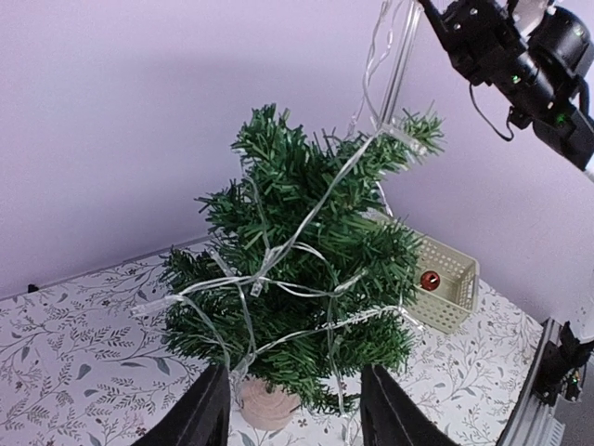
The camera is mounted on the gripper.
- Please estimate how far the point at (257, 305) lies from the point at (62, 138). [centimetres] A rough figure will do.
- 44 centimetres.
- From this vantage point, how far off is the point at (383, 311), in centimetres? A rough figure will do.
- 22 centimetres.
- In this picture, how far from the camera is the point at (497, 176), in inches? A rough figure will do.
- 28 inches.
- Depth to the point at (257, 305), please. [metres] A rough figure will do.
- 0.22 metres.
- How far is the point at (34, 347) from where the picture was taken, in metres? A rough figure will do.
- 0.37 metres.
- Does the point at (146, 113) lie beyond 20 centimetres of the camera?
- Yes.
